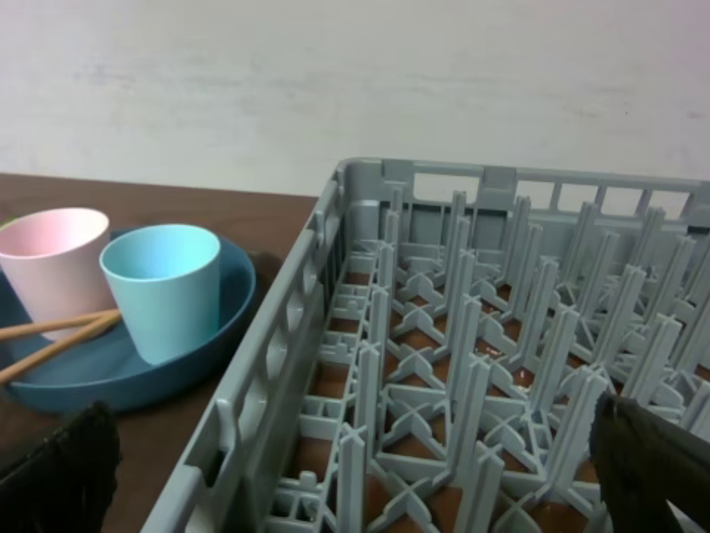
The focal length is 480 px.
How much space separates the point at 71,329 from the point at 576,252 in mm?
418

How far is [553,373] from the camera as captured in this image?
0.955 ft

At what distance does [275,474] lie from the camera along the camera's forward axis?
0.25 meters

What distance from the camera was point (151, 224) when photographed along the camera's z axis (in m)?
0.55

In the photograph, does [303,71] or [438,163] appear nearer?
[438,163]

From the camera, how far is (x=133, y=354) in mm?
351

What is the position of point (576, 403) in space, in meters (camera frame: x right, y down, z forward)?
(0.107, 0.066, 0.234)

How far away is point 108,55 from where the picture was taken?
57.5 cm

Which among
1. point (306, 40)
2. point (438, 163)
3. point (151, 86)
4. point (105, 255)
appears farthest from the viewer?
point (151, 86)

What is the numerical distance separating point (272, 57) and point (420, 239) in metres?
0.28

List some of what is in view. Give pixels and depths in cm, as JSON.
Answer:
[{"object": "rack", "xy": [497, 341], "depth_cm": 36.8}]

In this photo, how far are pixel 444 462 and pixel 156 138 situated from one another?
54.7cm

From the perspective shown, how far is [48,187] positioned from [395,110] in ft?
1.57

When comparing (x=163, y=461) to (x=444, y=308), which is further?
(x=444, y=308)

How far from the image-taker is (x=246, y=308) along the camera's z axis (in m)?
0.34

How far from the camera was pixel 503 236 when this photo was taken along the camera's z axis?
0.45 metres

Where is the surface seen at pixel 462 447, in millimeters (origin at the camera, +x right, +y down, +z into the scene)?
(57, 96, 256)

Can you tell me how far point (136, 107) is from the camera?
60.4 centimetres
